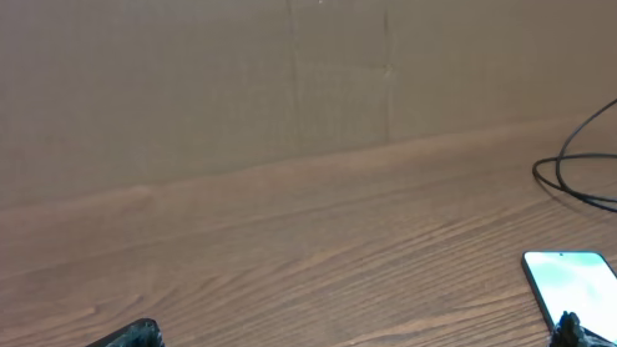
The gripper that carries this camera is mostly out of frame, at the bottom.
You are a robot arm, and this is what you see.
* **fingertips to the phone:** 31.7 centimetres.
